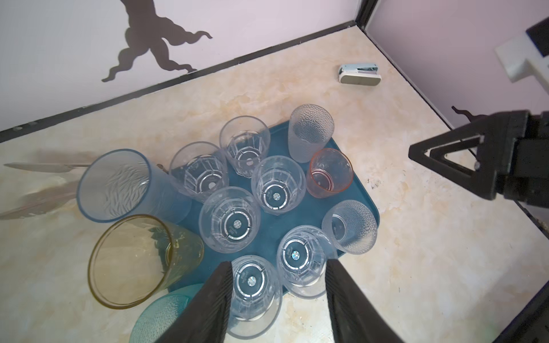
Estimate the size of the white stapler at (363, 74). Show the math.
Physical size ≈ 10.5 cm
Endpoints: (337, 74), (379, 74)
Size in the image = 379 - 337 = 42 px
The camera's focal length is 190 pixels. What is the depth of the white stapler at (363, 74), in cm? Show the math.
Distance = focal length · physical size / size in the image = 190 · 10.5 / 42 = 47.5 cm
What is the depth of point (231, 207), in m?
0.346
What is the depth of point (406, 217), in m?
0.384
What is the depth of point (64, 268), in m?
0.305
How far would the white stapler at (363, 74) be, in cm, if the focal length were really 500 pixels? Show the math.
Distance = focal length · physical size / size in the image = 500 · 10.5 / 42 = 125.0 cm
